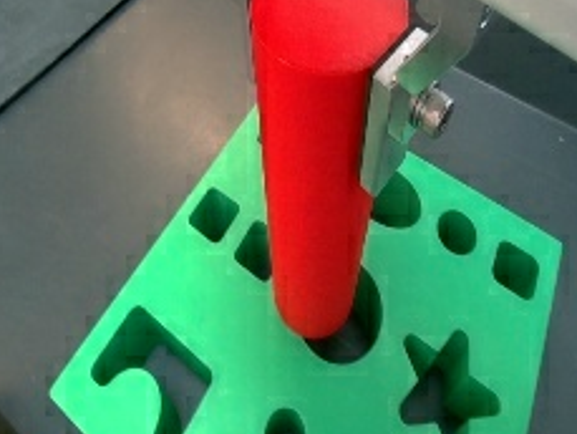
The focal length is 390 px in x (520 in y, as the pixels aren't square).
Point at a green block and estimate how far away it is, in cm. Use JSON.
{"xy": [422, 404], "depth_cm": 26.0}
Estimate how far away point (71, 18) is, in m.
0.416
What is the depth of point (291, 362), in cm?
22.4
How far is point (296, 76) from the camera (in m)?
0.111
